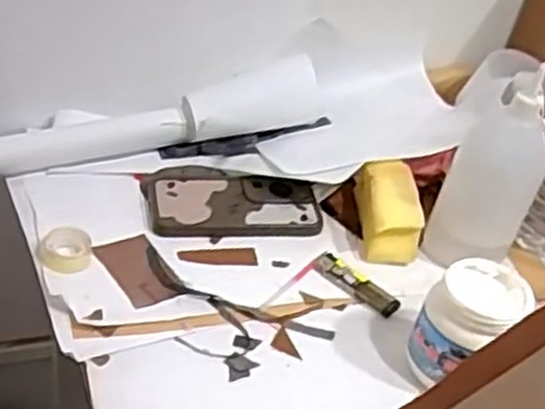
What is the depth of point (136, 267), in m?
0.699
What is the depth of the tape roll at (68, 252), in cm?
70.0
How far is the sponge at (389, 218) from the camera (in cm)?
75.5
